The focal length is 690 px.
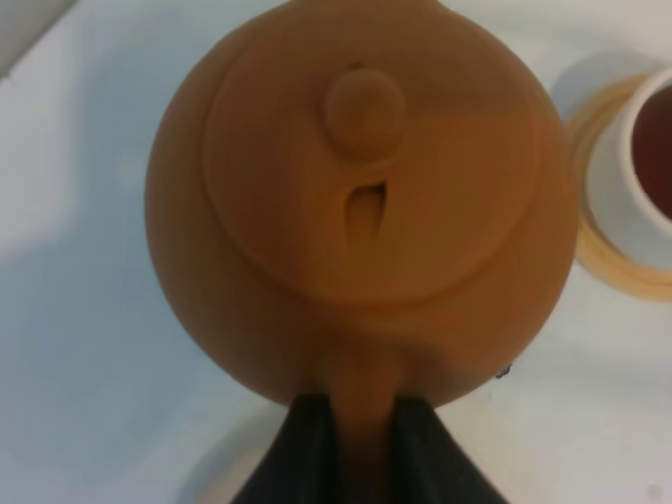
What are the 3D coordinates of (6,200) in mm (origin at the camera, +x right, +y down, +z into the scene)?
(-116, -18, 247)

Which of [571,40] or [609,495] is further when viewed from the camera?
[571,40]

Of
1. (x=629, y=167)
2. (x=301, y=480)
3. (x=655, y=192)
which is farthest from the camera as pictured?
(x=655, y=192)

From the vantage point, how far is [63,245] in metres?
0.243

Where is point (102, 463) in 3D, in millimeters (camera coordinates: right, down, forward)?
(-77, 70, 231)

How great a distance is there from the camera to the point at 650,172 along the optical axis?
0.695ft

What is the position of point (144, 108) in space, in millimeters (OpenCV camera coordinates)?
(-68, -51, 246)

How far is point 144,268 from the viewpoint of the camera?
23.8 centimetres

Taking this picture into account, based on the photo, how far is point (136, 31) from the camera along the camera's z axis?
0.250 m

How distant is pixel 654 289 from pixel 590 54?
0.080 m

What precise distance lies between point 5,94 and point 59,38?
0.091 ft

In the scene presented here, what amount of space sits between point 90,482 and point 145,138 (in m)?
0.117

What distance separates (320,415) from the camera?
92 mm

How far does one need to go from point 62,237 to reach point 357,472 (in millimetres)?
179

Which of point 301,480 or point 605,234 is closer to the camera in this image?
point 301,480

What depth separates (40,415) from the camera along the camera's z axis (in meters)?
0.236

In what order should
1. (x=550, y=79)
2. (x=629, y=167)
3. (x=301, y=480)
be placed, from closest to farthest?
(x=301, y=480) → (x=629, y=167) → (x=550, y=79)

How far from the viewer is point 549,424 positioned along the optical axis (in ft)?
0.716

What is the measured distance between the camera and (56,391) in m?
0.236

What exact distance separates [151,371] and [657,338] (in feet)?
0.537

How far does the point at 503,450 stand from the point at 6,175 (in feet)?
0.634

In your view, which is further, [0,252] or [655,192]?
[0,252]

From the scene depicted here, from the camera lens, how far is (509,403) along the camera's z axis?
0.723 feet
